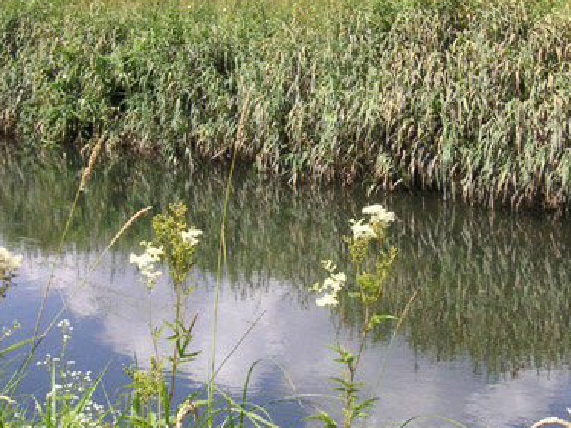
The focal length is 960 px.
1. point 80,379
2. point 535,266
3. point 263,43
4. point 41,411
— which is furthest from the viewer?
point 263,43

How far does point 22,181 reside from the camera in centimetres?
1280

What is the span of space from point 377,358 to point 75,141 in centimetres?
959

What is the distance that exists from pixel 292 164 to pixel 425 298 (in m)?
4.25

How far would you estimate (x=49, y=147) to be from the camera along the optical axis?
14675mm

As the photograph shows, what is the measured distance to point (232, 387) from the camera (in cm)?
553

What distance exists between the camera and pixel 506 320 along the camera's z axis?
289 inches

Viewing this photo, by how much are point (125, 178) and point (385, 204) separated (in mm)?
3784

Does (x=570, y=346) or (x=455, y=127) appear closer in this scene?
(x=570, y=346)

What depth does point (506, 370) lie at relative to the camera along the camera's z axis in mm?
6238

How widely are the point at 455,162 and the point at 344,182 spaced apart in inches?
59.1

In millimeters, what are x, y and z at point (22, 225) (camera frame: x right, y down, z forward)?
(-2797, 121, 10229)

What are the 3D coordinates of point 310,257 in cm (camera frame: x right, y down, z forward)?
(24, 41, 895)

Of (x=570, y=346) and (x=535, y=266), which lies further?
(x=535, y=266)

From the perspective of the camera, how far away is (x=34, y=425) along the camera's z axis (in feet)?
11.7

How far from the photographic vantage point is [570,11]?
1069 centimetres

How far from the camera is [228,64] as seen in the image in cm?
1299

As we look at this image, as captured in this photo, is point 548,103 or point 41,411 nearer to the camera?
point 41,411

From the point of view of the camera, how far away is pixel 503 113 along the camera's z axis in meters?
10.2

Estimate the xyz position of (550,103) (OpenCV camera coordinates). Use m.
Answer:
(2.70, -1.13, 9.78)

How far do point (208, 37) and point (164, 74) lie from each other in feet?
2.66

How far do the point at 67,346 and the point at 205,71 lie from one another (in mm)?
7255

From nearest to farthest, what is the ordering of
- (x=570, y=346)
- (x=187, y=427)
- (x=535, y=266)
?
(x=187, y=427) < (x=570, y=346) < (x=535, y=266)
